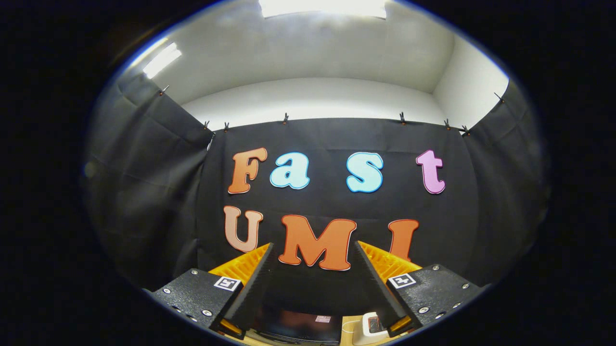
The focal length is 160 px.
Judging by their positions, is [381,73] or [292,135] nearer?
[292,135]

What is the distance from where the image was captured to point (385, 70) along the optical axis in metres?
1.672

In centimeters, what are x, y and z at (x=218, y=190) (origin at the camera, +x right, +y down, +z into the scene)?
(-60.5, 7.8, 87.8)

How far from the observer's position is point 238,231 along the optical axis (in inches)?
29.22

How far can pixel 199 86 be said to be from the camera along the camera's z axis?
1789 millimetres

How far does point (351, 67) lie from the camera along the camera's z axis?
5.709ft

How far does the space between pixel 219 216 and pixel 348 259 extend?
2.490 ft

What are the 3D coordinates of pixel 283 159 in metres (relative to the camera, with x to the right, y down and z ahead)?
(-0.162, -0.125, 0.859)

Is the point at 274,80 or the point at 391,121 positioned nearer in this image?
the point at 391,121

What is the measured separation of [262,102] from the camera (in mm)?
1809

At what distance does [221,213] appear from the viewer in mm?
812

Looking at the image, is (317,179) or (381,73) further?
(381,73)

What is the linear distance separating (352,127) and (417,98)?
6.558 feet

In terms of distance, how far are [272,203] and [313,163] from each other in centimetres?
31.5

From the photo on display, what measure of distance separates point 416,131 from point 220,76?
286.4cm

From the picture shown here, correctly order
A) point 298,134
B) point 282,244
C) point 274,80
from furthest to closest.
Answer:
point 274,80, point 298,134, point 282,244

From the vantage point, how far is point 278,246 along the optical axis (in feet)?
2.181

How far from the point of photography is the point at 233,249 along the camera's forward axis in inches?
28.16

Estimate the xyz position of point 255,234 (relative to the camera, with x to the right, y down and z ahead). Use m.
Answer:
(-0.286, 0.316, 0.711)

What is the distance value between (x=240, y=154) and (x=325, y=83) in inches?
73.65

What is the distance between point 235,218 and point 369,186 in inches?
28.77

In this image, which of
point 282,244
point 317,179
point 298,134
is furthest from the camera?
point 298,134

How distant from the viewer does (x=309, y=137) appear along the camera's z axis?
891mm
